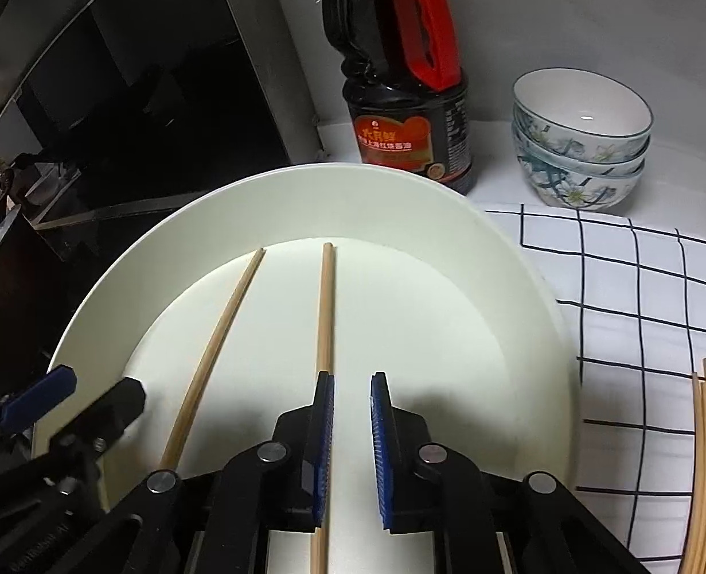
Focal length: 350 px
Query: Hey, which is nearer the camera, point (557,72) or point (445,394)?
Result: point (445,394)
Query: Need to know if point (363,240) is further from the camera than point (65,212).
Result: no
Query: distance from camera to point (222,496)? [inches] Roughly is fine. Digits only.
Result: 2
Query: How long would a straight line from point (363,240) to point (557,72) be? [inches] Roughly is fine. Digits only.
Result: 9
Query: Please tell me whether point (421,363) or point (506,268) is farther from the camera.
Result: point (421,363)
Query: How far is point (506,268) away from point (222,496)? [inches] Roughly is fine. Digits only.
Result: 6
